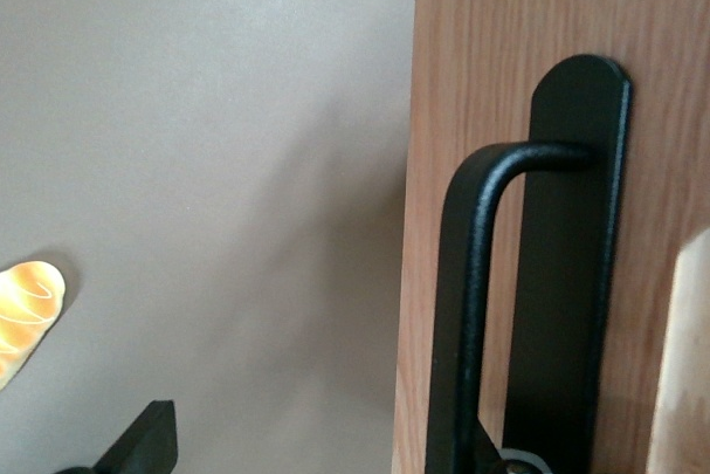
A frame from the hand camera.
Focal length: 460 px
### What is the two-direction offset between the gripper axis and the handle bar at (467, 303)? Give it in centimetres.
Right by 3.9 cm and up by 4.9 cm.

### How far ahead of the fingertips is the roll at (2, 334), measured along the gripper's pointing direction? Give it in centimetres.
11.7 cm.

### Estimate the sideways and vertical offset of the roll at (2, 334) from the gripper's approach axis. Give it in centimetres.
Left by 19.8 cm and down by 2.6 cm.

